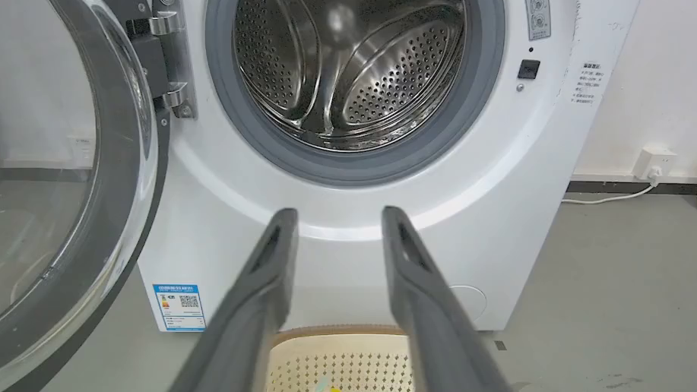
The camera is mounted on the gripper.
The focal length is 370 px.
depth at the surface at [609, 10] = 15 inches
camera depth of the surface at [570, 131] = 18 inches
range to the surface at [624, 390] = 24 inches
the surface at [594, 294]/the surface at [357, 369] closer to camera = the surface at [357, 369]
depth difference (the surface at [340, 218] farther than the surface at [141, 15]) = 7 inches
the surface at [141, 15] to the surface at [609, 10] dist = 19 inches
